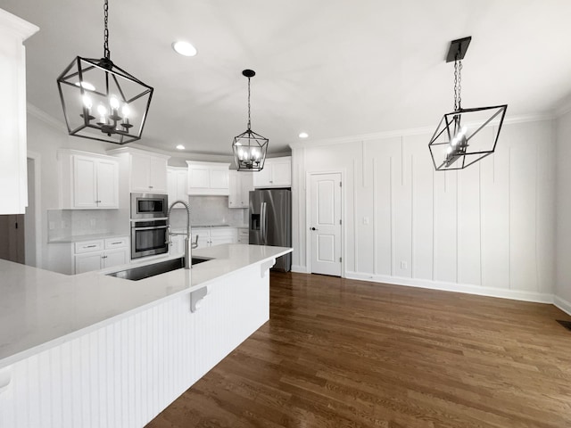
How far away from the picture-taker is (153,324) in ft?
5.37

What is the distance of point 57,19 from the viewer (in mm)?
1756

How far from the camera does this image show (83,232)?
14.1 ft

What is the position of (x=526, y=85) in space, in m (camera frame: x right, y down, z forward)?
(2.53, -1.35, 2.65)

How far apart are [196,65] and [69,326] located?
2193 mm

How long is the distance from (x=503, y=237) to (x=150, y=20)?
190 inches

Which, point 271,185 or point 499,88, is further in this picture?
point 271,185

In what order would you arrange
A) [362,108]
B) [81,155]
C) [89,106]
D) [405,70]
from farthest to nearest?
[81,155], [362,108], [405,70], [89,106]

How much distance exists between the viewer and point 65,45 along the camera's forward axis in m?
2.05

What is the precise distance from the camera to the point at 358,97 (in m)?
2.94

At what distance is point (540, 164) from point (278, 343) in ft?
13.7

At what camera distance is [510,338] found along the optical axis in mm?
2566

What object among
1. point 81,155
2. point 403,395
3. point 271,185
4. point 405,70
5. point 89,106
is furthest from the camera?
point 271,185

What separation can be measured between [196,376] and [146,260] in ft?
3.22

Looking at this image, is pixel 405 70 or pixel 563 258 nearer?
pixel 405 70

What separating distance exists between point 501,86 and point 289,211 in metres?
3.57

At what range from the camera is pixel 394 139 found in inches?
169

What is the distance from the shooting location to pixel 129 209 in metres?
4.34

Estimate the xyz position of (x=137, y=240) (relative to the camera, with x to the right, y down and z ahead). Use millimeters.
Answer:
(-2561, 457, 4395)

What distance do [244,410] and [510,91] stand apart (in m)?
3.97

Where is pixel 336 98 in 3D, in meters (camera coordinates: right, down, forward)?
(0.60, -1.35, 2.96)

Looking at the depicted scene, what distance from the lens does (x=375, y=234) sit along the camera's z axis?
4.46 meters

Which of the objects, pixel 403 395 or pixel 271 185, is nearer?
pixel 403 395
